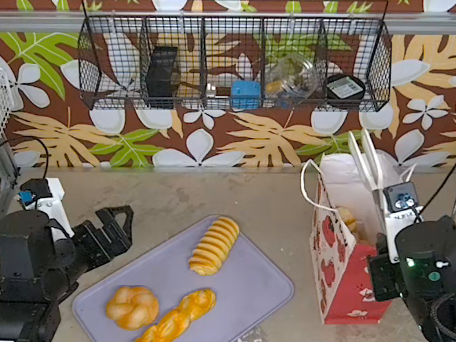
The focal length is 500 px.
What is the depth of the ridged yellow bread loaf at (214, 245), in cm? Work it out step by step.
Edges: (196, 273), (232, 217)
Real size ≈ 14.6 cm
Size in pixels = √((232 - 196)² + (273 - 217)²) = 67 px
Distance from the camera = focal length · real size / size in pixels = 500 · 14.6 / 67 = 109.0 cm
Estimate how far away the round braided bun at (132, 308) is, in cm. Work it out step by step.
Edges: (106, 308), (158, 308)
Real size ≈ 9.9 cm
Size in pixels = 158 - 106 = 52 px
Distance from the camera = focal length · real size / size in pixels = 500 · 9.9 / 52 = 95.2 cm
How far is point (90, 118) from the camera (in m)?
1.16
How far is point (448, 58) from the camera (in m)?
1.04
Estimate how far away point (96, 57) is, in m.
1.00
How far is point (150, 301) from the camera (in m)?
0.96
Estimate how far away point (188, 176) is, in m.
1.24
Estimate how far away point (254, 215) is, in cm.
115.9
